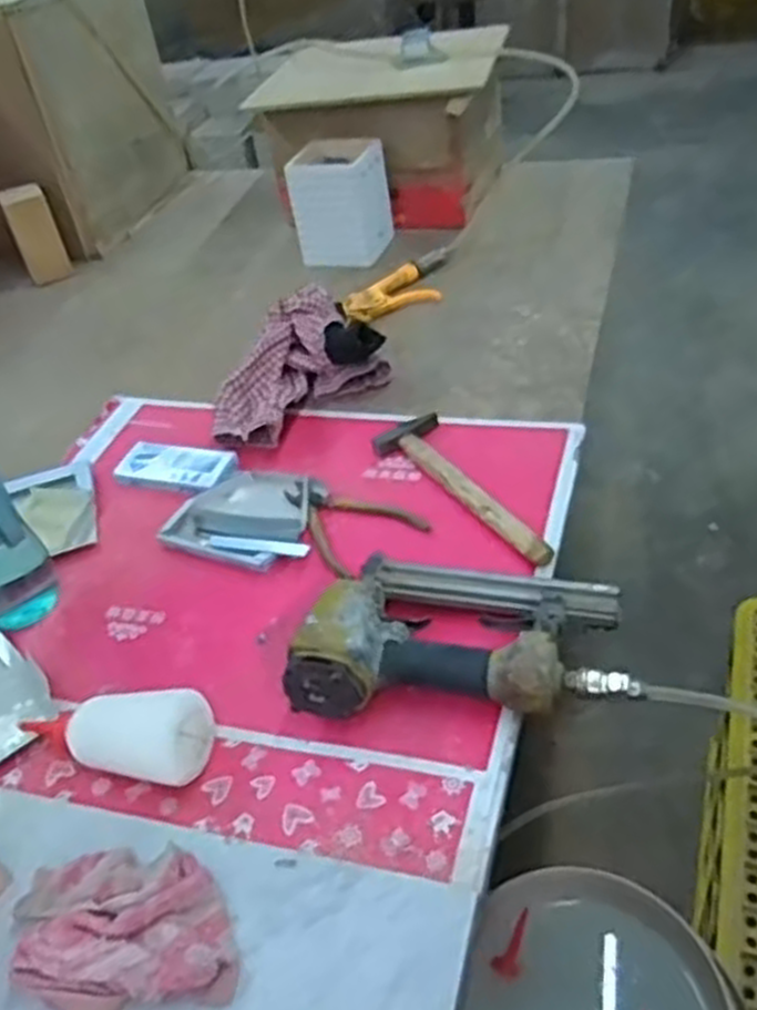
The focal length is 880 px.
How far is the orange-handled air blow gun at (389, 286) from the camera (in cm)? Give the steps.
Opposite edges: (336, 304), (452, 251)
Physical size ≈ 16.8 cm
Apparent size = √((452 - 336)² + (304 - 251)²) = 128 px
Depth = focal length × physical size / apparent size = 880 × 16.8 / 128 = 115.5 cm
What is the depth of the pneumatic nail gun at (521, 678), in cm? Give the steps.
Opposite edges: (326, 589), (616, 627)
Physical size ≈ 22.4 cm
Apparent size = √((616 - 326)² + (627 - 589)²) = 292 px
Depth = focal length × physical size / apparent size = 880 × 22.4 / 292 = 67.5 cm
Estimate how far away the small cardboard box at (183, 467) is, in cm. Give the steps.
Opposite edges: (119, 462), (232, 474)
Physical size ≈ 11.9 cm
Apparent size = √((232 - 119)² + (474 - 462)²) = 114 px
Depth = focal length × physical size / apparent size = 880 × 11.9 / 114 = 91.9 cm
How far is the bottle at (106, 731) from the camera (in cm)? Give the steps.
Opposite edges: (20, 725), (215, 725)
Physical size ≈ 14.4 cm
Apparent size = 215 - 20 = 195 px
Depth = focal length × physical size / apparent size = 880 × 14.4 / 195 = 65.0 cm
